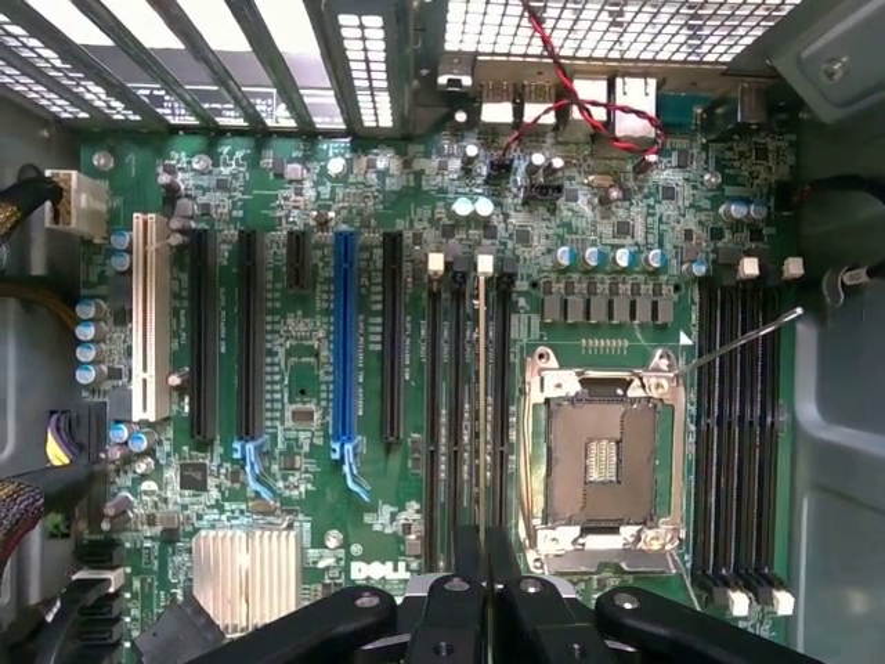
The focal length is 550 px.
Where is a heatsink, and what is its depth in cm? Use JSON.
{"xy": [246, 570], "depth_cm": 23.7}
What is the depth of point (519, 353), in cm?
24.9
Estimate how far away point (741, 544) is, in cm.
25.1
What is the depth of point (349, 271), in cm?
23.5
